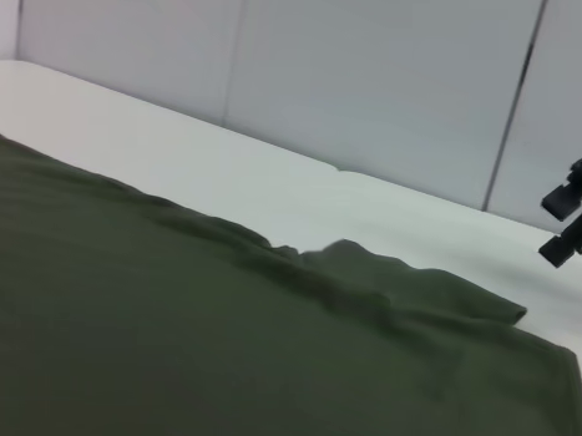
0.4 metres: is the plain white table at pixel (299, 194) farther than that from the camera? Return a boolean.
True

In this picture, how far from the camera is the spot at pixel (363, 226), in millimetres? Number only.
761

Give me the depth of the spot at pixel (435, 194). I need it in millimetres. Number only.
920

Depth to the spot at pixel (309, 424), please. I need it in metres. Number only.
0.417

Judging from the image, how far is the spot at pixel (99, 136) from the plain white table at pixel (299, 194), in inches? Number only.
9.9

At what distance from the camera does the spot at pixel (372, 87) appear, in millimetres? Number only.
934

